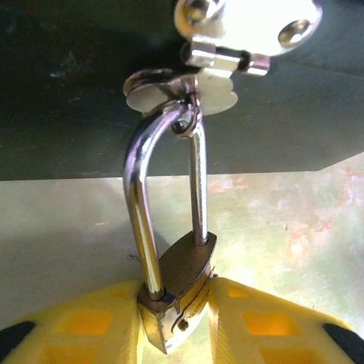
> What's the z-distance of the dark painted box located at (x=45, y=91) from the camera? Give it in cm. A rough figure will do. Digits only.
6
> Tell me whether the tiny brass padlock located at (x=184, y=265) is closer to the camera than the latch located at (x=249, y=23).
No.
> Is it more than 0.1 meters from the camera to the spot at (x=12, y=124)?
No.
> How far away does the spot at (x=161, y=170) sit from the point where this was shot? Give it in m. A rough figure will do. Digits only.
0.11
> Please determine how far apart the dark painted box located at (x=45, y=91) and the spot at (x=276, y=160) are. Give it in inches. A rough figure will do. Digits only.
4
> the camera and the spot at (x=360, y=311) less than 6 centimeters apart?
No.
